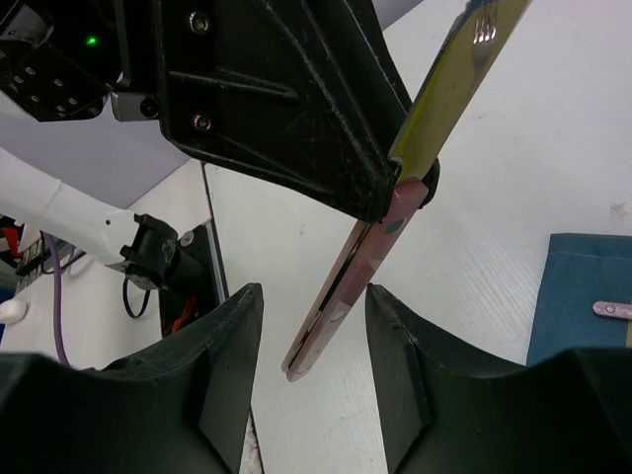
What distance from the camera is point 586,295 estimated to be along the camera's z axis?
1.106 ft

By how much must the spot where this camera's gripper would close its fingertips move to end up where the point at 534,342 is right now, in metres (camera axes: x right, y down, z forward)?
(0.196, 0.073, 0.192)

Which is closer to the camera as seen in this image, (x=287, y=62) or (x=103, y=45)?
(x=287, y=62)

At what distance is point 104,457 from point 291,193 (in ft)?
1.813

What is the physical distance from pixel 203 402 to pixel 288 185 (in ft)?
0.201

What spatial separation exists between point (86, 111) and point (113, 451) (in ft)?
0.748

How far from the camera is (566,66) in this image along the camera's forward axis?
45.4 cm

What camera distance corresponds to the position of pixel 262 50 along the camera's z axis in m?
0.105

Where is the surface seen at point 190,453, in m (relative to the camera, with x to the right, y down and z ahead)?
(-0.022, 0.039, 0.069)

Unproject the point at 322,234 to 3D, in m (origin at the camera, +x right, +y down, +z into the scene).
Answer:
(0.013, -0.001, 0.524)

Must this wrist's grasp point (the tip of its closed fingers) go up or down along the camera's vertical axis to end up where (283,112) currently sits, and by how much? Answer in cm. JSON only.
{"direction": "up", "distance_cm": 5.4}

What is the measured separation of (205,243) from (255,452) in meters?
0.322

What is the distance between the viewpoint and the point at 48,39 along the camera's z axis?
0.607 feet

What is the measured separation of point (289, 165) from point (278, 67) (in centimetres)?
2.6

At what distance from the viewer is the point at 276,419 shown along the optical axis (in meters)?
0.434

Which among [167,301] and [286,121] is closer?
[286,121]

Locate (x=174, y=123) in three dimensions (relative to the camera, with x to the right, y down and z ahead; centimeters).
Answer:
(-4.5, -3.7, 12.7)

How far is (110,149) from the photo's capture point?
0.713 metres

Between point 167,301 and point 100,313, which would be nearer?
point 167,301

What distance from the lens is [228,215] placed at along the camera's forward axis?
645mm

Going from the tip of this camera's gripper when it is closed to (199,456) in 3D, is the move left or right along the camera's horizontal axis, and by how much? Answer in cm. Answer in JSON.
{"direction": "left", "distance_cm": 2.1}

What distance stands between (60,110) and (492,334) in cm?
38.3

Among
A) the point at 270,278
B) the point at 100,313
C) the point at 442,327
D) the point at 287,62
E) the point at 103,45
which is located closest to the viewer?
the point at 287,62

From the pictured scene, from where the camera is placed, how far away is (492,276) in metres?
0.387

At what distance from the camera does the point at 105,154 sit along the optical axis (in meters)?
0.718

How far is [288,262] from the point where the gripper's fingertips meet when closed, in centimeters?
38.5

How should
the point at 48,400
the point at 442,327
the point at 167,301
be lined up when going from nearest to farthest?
the point at 48,400, the point at 442,327, the point at 167,301
